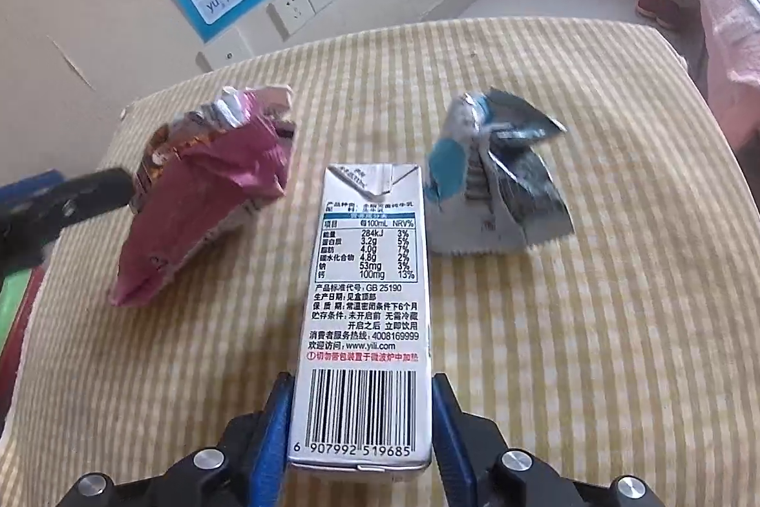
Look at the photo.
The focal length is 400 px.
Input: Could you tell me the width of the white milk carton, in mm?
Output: 36 mm
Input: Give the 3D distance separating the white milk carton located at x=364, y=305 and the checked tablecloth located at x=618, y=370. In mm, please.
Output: 109 mm
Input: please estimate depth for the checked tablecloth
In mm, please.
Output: 134 mm
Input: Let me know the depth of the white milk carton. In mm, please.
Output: 113 mm
